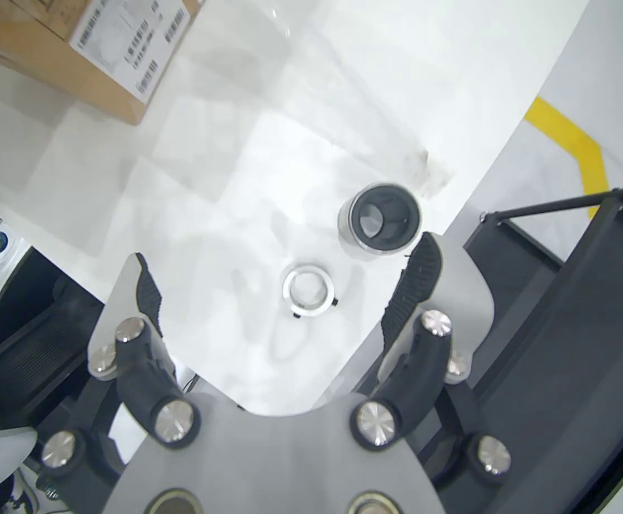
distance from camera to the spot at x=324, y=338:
0.27 m
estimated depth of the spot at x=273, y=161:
0.25 m
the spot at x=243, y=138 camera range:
0.25 m
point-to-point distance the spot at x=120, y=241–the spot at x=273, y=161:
0.19 m
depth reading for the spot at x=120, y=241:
0.27 m
